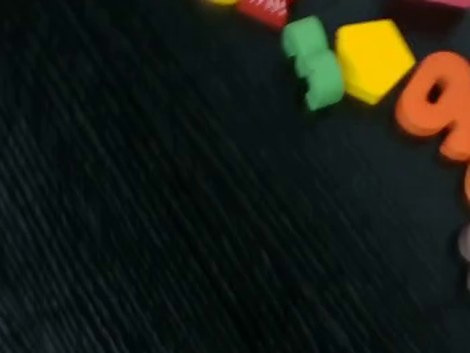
[request] Hey, how wide's the pentagon at pixel <374, 59>? No need to be exact.
[reply] It measures about 3 centimetres.
[request] What's the depth of the pentagon at pixel <374, 59> in this frame? No need to be exact.
[reply] It's roughly 34 centimetres from the lens.
